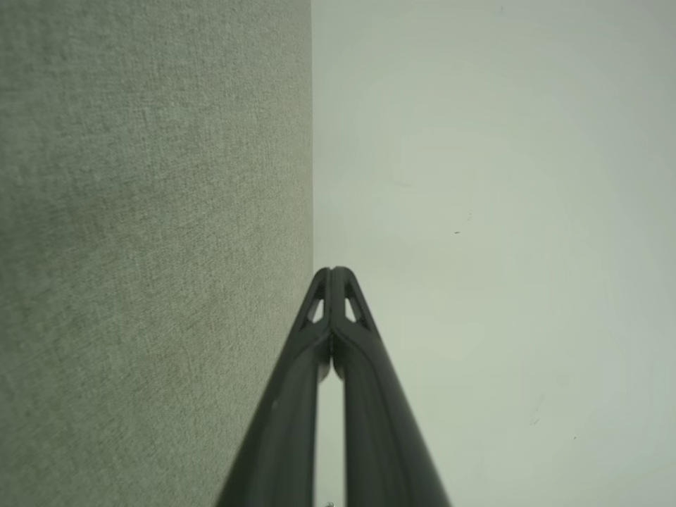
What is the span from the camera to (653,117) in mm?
374

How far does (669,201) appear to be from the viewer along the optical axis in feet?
1.326

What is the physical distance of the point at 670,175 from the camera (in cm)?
39.5

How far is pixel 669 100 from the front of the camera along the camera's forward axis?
1.216 feet

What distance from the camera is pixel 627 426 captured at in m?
0.498

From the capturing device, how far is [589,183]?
404 mm

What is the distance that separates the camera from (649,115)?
0.373 meters
